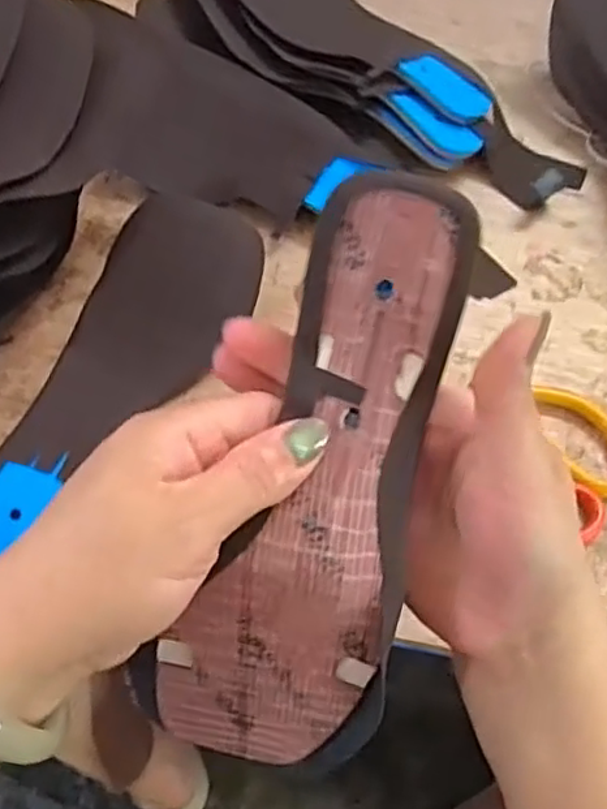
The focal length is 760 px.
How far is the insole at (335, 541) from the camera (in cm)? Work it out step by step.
Endpoints: (463, 194), (225, 756)
Physical size ≈ 22.3 cm
Size in the image = √((463 - 225)² + (756 - 194)²) = 610 px
Distance = focal length × physical size / size in the image = 760 × 22.3 / 610 = 27.8 cm
